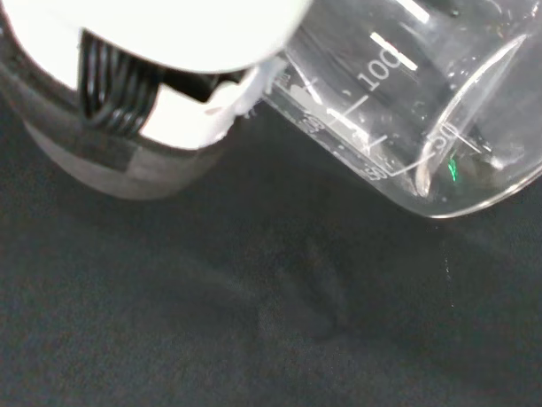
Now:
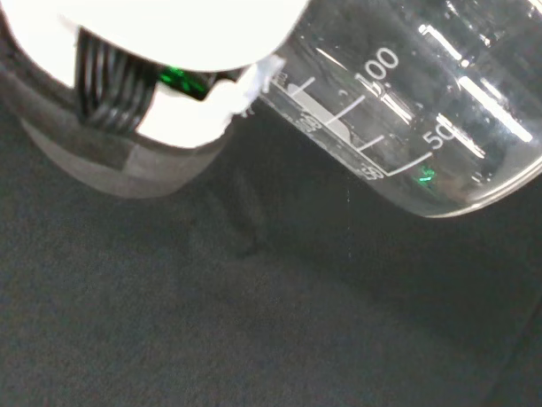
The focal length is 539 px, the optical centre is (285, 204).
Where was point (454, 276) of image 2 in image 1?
out of view
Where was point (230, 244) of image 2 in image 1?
[306, 326]
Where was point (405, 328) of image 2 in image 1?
out of view
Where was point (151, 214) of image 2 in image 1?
[217, 292]
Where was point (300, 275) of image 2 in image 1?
[395, 365]
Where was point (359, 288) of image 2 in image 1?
[476, 384]
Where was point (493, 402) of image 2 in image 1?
out of view
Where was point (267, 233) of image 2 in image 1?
[349, 312]
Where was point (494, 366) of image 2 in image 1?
out of view
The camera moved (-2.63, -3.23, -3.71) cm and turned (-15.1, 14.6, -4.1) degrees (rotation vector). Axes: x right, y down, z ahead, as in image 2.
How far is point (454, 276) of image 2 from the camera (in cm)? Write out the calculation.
Same point in image 1: out of view, so can't triangulate
Estimated depth ~ 32.9 cm
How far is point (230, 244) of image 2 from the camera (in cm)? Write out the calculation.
Same point in image 1: (306, 326)
Lens distortion: small
Corrected for the turn = (306, 326) rotated by (15.1, -14.6, 4.1) degrees = (164, 179)
Shift in x = 164 - 230 = -66 px
Pixels from centre = 164 - 285 = -121 px
Depth = (focal length * move right - pixels from centre * move ahead) / shift = (539 * (-2.63) - (-121) * (-3.71)) / (-66) = (-1417.57 - 448.91) / (-66) = -1866.48 / (-66) = 28.3 cm
